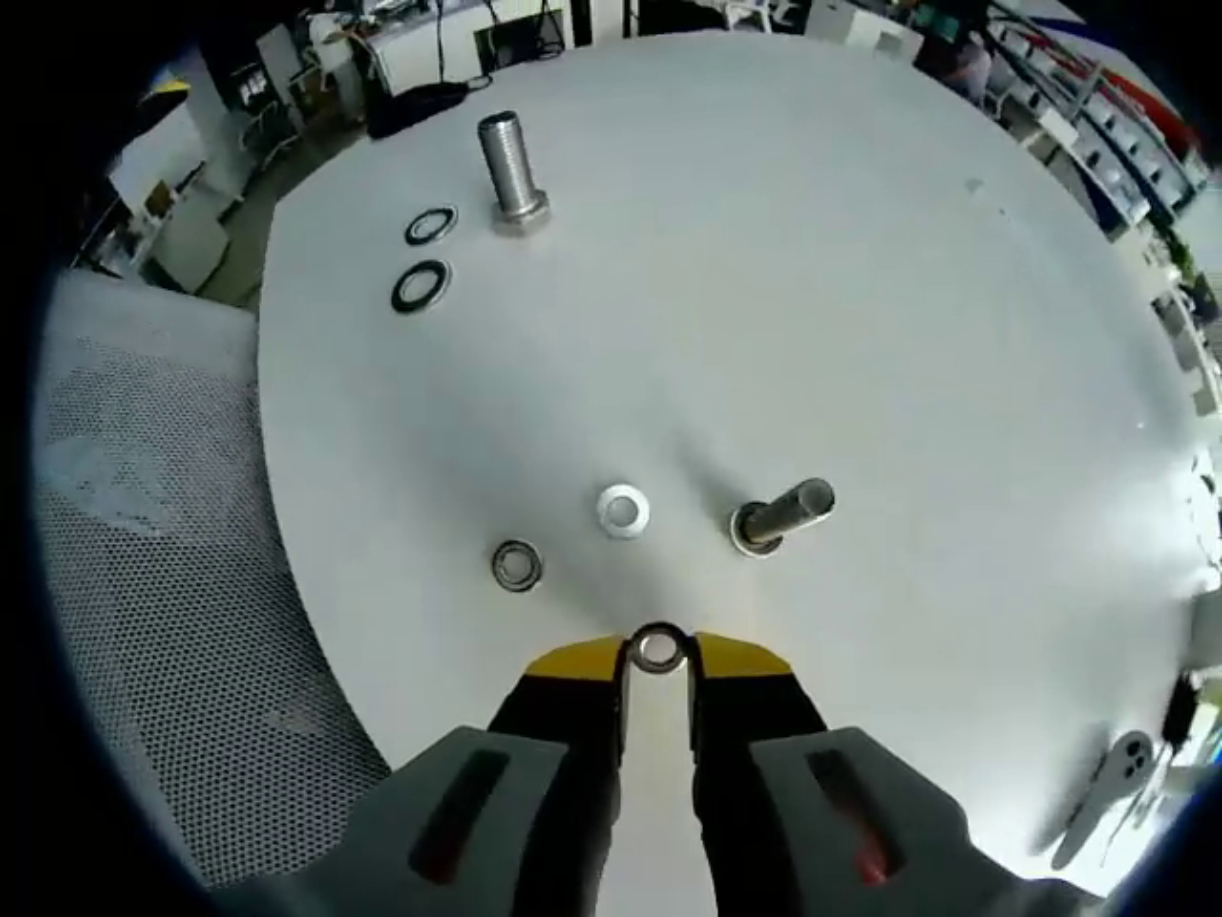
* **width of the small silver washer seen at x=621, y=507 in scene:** 2cm
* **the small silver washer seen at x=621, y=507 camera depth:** 14cm
